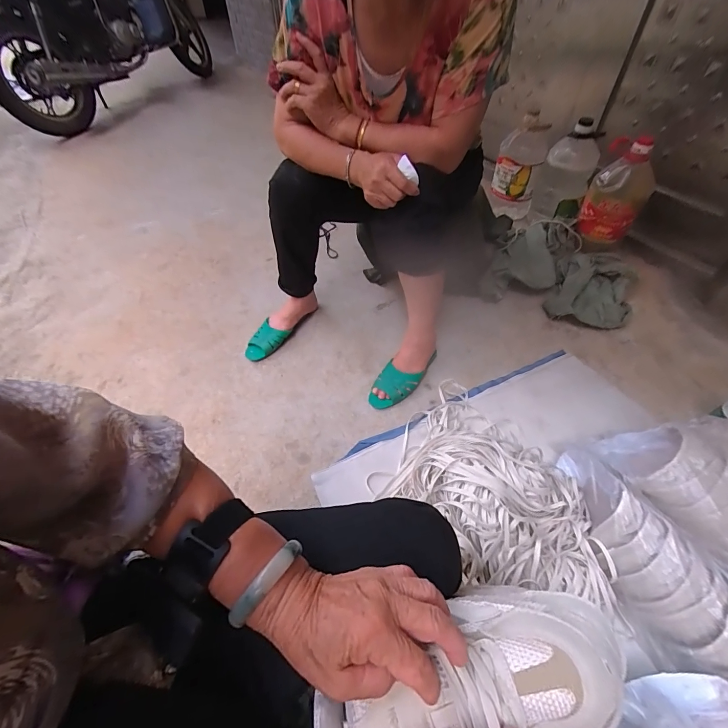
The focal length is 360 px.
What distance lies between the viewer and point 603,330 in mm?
1007

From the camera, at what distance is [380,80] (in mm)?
648

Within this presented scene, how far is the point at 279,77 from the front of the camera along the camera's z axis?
68.6 centimetres

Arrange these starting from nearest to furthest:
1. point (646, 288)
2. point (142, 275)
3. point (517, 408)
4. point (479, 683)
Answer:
point (479, 683), point (517, 408), point (646, 288), point (142, 275)

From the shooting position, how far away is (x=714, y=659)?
510mm

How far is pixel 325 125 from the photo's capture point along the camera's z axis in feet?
2.278

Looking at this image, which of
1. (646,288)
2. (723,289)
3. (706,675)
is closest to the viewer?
(706,675)

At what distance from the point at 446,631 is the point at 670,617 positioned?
0.531m

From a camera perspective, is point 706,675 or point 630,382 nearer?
point 706,675

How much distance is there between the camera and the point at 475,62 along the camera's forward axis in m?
0.588

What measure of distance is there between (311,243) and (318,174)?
0.565ft

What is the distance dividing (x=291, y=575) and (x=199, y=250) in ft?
4.918

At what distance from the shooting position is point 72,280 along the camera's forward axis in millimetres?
1383

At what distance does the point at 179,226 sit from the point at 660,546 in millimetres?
1763

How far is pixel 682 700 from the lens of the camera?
1.650ft

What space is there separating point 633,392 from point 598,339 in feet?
0.572

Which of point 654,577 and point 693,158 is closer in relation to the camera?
point 654,577

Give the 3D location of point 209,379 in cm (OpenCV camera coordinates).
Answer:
(-42.2, 4.1, 98.7)

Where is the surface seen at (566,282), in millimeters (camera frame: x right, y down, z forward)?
(597, -240, 1063)

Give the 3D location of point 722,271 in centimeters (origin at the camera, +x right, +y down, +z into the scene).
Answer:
(100.0, -25.8, 100.8)

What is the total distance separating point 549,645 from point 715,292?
1.210 metres

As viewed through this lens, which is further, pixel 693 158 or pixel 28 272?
pixel 28 272

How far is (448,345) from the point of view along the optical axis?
101.0 cm
